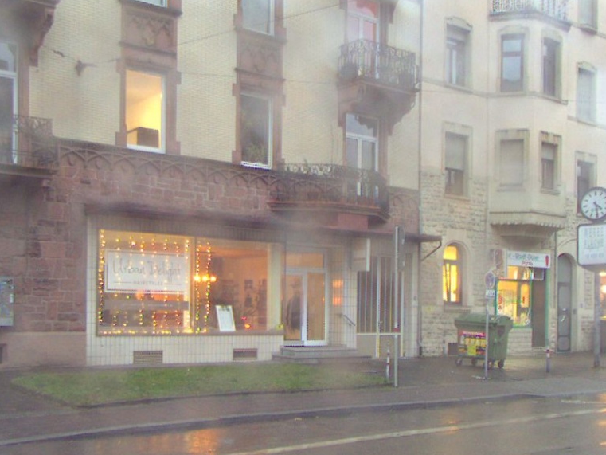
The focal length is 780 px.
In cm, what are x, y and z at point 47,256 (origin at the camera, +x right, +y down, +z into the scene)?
(-579, 63, 1728)

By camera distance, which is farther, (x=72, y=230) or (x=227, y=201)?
(x=227, y=201)

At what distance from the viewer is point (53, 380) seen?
12634 millimetres

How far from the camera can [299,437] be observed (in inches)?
366

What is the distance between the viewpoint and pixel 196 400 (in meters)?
12.3

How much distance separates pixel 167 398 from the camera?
476 inches

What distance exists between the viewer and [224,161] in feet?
67.9

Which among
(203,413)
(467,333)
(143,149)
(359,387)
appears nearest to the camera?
(203,413)

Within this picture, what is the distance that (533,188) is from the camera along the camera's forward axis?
2799cm

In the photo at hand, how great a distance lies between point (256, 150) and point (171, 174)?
3.15 metres

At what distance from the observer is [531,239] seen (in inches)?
1169

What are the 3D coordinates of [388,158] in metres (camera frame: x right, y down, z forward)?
(2.56, -2.02, 25.03)

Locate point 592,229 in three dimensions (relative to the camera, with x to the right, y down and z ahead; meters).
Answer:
(8.33, 0.13, 24.23)

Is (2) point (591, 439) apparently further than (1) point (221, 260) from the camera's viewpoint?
No

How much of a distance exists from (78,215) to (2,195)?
181 cm

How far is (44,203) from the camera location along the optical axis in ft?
56.8

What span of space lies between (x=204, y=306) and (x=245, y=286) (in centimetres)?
365

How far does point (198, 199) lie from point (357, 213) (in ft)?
16.1

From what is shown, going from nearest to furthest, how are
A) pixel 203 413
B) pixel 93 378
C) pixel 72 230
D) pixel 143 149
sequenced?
pixel 203 413
pixel 93 378
pixel 72 230
pixel 143 149

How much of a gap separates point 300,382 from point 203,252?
503 inches

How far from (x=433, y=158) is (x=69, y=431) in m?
18.8

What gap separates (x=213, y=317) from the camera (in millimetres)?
20636

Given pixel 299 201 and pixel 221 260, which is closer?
pixel 299 201
